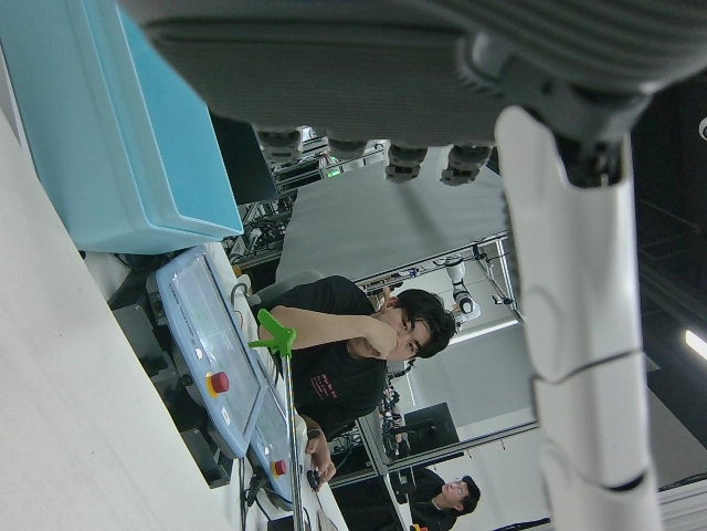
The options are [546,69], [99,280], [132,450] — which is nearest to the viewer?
[546,69]

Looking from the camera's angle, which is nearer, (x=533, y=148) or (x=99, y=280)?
(x=533, y=148)

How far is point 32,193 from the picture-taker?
48.7cm

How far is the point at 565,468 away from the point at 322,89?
107 millimetres

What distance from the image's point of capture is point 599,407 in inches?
4.32

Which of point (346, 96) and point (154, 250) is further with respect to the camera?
point (154, 250)

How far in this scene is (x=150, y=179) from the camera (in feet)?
1.69

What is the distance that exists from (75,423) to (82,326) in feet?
0.31

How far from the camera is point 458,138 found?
0.333 feet

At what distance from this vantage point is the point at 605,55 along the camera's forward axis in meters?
0.07

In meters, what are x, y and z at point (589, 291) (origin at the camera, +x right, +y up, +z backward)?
(0.045, -0.005, -0.099)

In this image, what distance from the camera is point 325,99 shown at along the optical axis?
0.09 metres

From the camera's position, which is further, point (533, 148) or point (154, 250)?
point (154, 250)

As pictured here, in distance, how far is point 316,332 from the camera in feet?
4.29

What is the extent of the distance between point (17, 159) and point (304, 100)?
19.71 inches

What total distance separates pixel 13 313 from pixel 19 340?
23 mm

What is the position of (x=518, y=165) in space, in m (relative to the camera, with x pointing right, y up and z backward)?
(0.030, 0.018, -0.095)

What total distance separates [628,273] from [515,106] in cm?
4.0

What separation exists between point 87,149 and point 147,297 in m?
0.22

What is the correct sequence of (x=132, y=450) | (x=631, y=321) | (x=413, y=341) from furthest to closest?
(x=413, y=341), (x=132, y=450), (x=631, y=321)

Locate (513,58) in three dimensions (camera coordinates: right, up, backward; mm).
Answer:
(25, 32, -80)

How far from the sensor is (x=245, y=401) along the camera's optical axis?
82.1 cm

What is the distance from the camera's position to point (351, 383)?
1.60 metres
